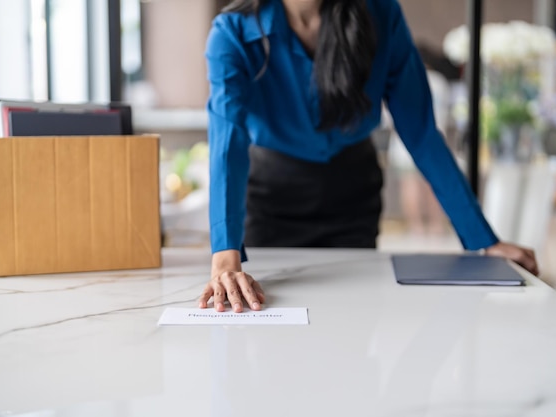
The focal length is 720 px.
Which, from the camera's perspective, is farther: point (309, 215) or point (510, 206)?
point (510, 206)

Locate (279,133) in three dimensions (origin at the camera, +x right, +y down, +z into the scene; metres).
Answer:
(0.00, -0.16, 1.49)

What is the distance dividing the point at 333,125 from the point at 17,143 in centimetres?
58

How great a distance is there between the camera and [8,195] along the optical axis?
114 centimetres

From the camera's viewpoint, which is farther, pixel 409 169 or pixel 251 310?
pixel 409 169

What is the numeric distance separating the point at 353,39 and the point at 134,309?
681mm

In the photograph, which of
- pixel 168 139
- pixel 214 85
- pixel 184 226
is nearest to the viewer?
pixel 214 85

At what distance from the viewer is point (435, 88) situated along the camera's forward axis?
327cm

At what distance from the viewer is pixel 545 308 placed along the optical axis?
3.05 feet

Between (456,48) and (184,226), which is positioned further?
(456,48)

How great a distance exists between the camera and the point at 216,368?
2.29 ft

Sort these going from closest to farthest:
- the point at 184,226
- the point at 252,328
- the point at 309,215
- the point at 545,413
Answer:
the point at 545,413, the point at 252,328, the point at 309,215, the point at 184,226

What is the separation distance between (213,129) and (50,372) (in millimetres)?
622

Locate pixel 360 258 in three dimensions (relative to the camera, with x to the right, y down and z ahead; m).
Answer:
(0.15, 0.09, 1.29)

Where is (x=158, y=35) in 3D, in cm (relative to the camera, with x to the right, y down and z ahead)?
(-60, -87, 361)

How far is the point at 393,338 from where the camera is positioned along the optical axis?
31.2 inches

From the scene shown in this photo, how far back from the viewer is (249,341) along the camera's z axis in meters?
0.79

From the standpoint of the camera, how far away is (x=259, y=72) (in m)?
1.35

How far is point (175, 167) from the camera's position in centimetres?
288

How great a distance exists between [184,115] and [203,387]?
2649 millimetres

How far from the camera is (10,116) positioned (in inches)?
46.5

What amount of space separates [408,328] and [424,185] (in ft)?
8.57

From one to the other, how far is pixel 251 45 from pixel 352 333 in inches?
27.6
